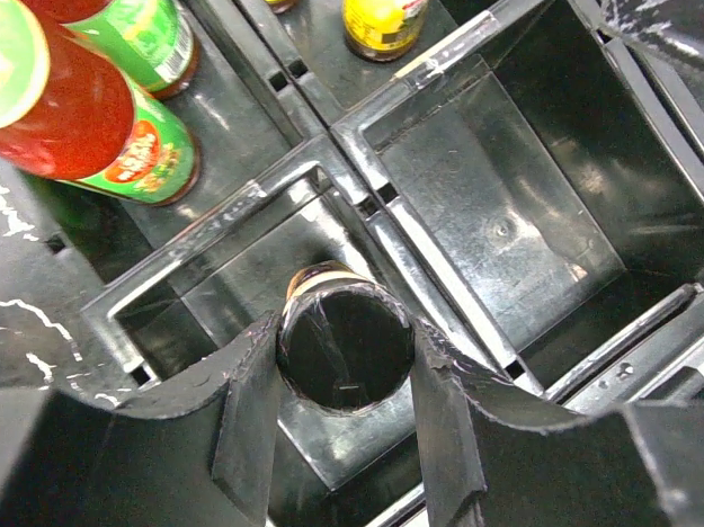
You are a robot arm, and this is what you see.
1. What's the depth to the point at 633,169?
20.4 cm
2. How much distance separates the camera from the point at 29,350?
25.2 cm
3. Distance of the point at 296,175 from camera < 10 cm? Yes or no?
No
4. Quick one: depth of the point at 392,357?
12.6 cm
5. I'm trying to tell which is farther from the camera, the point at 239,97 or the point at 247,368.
The point at 239,97
